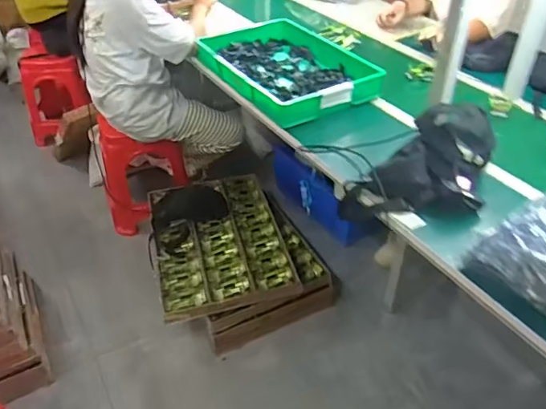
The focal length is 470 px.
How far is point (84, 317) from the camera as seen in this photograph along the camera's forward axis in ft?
5.65

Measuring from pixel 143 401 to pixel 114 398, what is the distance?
11.3 centimetres

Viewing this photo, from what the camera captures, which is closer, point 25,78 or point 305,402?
point 305,402

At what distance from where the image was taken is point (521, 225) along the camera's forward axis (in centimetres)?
85.1

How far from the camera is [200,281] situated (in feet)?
5.31

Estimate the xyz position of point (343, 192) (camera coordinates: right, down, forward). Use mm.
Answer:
(172, -28, 1153)

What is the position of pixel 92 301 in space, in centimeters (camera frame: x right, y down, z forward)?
(-65.0, 35.2, 172.7)

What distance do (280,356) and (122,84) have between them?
109.4 centimetres

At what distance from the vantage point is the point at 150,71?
5.695ft

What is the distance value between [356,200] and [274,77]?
0.62 m

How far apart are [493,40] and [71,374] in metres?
1.84

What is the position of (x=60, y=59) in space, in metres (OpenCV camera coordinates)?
(-1.098, -0.750, 2.481)

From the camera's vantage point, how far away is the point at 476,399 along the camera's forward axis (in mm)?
1474

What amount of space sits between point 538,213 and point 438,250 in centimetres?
18.9

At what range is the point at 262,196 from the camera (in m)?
2.00

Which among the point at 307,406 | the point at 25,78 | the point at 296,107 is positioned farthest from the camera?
the point at 25,78

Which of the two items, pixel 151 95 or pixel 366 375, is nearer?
pixel 366 375

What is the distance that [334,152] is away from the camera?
1241 mm

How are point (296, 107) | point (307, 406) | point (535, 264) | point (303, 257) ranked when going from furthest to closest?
point (303, 257), point (307, 406), point (296, 107), point (535, 264)

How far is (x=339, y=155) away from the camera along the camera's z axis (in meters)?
1.23

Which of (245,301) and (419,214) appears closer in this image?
(419,214)

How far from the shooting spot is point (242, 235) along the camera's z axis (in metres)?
1.80

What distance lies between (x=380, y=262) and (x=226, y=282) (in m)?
0.60
